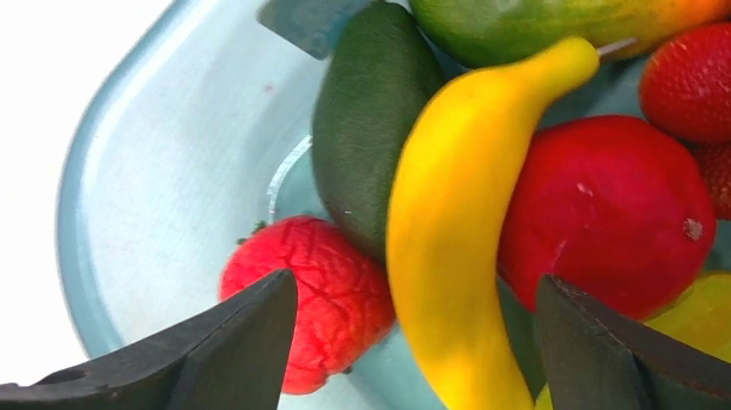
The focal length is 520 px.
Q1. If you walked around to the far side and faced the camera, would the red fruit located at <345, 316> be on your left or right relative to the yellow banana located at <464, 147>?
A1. right

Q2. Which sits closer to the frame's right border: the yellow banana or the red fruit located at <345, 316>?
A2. the yellow banana

